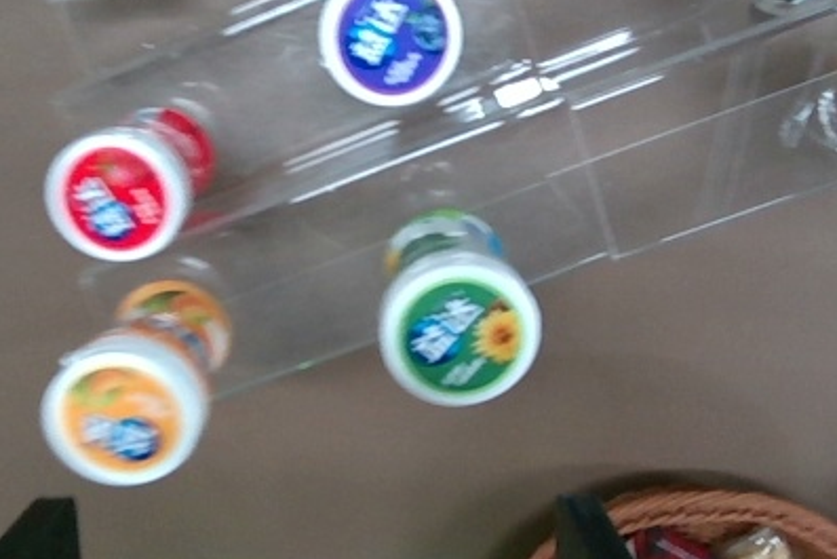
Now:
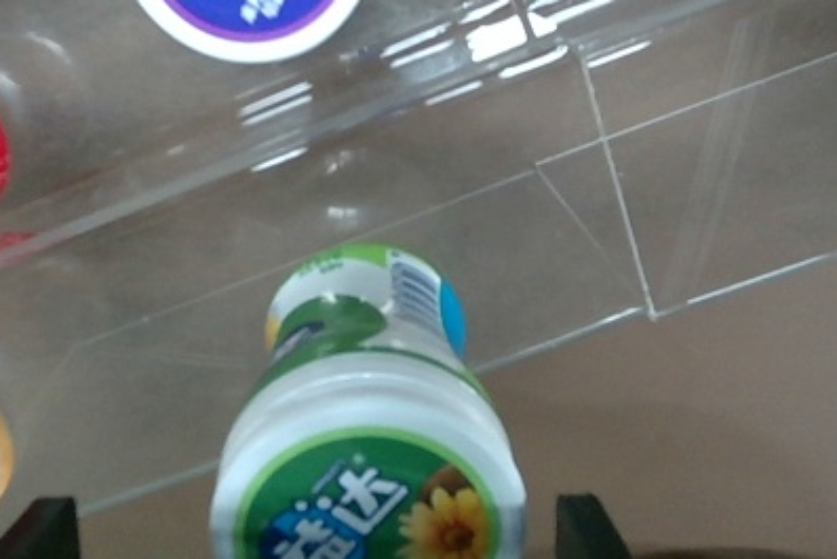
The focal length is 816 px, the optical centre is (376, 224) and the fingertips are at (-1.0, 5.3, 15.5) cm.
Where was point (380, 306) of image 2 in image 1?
[458, 234]
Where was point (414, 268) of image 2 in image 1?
[474, 223]
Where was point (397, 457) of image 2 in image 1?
[475, 293]
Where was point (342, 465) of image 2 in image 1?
[448, 297]
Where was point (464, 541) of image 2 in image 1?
[506, 339]
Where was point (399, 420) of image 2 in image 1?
[476, 275]
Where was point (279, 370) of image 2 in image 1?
[409, 262]
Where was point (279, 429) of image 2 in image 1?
[417, 281]
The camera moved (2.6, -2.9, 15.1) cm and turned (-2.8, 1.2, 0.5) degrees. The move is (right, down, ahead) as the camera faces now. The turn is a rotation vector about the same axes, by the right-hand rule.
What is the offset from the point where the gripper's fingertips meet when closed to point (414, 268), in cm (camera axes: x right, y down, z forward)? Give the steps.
In image 1: (474, 223)
Lens distortion: small
Without the rotation = (474, 223) rotated by (2.8, -1.2, -0.5) degrees = (457, 182)
Disparity in y = 182 - 268 = -86 px
Pixels from centre = 182 - 224 = -42 px
Depth = (focal length * move down - pixels from centre * move ahead) / disparity = (816 * (-2.9) - (-42) * 15.1) / (-86) = (-2366.4 - (-634.2)) / (-86) = -1732.2 / (-86) = 20.1 cm
Right of the camera = (x - centre x) * depth / focal length = (414 - 376) * 20.1 / 816 = 0.9 cm
Down from the camera = (y - centre y) * depth / focal length = (268 - 224) * 20.1 / 816 = 1.1 cm
From the fingertips = (right, down, depth) - fingertips = (0.9, 1.1, 20.1) - (-1.0, 5.3, 15.5) = (1.9, -4.2, 4.6) cm
Would the fingertips close on that exact spot? no
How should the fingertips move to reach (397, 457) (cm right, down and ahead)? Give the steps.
In image 1: (475, 293)
Lens distortion: small
Without the rotation = (475, 293) rotated by (2.8, -1.2, -0.5) degrees = (458, 252)
Disparity in y = 252 - 457 = -205 px
Pixels from centre = 252 - 224 = 28 px
Depth = (focal length * move down - pixels from centre * move ahead) / disparity = (816 * (-2.9) - 28 * 15.1) / (-205) = (-2366.4 - 422.8) / (-205) = -2789.2 / (-205) = 13.6 cm
Right of the camera = (x - centre x) * depth / focal length = (397 - 376) * 13.6 / 816 = 0.3 cm
Down from the camera = (y - centre y) * depth / focal length = (457 - 224) * 13.6 / 816 = 3.9 cm
From the fingertips = (right, down, depth) - fingertips = (0.3, 3.9, 13.6) - (-1.0, 5.3, 15.5) = (1.3, -1.4, -1.9) cm
Would the fingertips close on that exact spot? maybe
